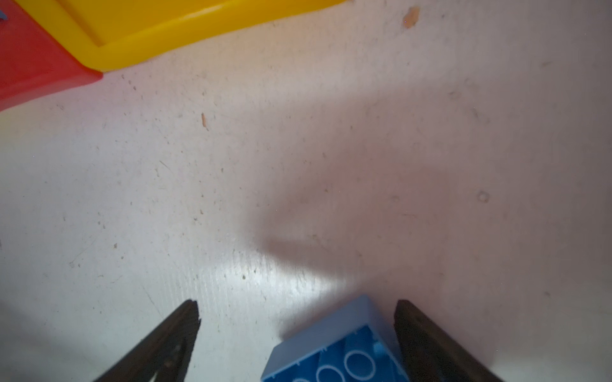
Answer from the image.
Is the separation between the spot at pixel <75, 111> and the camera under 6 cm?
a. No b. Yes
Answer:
a
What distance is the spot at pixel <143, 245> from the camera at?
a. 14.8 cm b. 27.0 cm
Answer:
a
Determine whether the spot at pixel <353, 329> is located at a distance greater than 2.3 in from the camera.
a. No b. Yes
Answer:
b
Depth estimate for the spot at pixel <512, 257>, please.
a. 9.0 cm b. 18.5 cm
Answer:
a
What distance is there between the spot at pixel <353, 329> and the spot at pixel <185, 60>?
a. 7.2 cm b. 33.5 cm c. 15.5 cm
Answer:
c
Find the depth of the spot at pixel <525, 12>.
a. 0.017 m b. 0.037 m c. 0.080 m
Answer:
c
